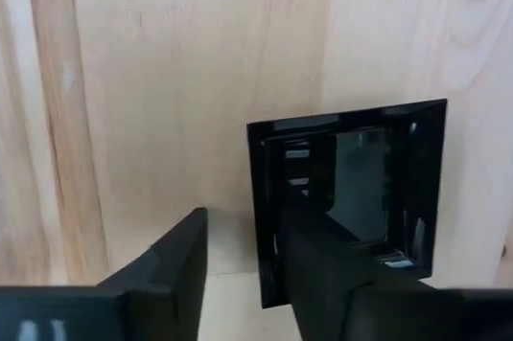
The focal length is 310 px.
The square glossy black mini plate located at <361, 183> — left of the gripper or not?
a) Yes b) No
b
